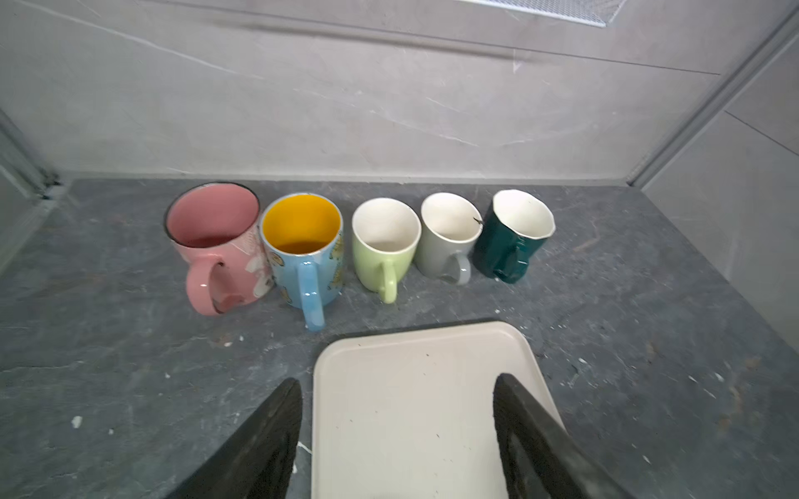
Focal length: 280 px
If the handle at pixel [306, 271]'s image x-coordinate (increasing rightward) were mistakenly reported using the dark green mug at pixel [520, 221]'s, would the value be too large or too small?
too large

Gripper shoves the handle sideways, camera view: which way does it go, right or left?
left

